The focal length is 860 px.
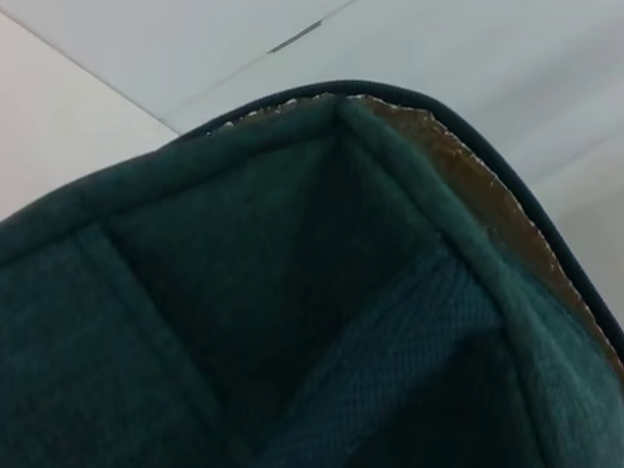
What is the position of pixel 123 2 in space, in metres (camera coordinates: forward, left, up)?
(0.487, 0.106, 0.131)

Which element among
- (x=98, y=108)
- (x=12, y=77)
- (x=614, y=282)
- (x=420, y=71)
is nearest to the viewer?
(x=12, y=77)

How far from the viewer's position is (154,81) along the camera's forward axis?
57.3 centimetres

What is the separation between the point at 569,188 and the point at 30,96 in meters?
0.94

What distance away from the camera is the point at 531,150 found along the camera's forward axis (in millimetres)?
1009

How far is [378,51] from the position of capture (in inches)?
25.57

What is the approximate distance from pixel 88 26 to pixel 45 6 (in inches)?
1.29

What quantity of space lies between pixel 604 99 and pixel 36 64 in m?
0.68

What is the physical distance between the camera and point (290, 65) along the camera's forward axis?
61.9cm

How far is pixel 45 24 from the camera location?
0.48m

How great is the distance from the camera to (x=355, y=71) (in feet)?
2.18

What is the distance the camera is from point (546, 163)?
1.08m

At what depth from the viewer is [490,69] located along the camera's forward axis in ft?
2.49

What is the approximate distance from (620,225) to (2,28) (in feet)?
3.96

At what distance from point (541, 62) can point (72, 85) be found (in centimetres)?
45.5

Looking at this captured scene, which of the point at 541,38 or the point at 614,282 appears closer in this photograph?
the point at 541,38

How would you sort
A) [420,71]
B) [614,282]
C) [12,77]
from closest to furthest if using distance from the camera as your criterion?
[12,77] → [420,71] → [614,282]

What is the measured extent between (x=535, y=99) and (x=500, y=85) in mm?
87

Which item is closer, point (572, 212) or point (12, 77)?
point (12, 77)

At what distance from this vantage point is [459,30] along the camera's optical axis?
66.9cm

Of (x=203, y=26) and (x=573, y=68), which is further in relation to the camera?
(x=573, y=68)

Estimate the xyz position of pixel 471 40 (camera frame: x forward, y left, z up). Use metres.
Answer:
(0.693, -0.129, 0.157)

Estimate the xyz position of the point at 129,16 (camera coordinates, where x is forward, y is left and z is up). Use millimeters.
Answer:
(501, 106, 127)
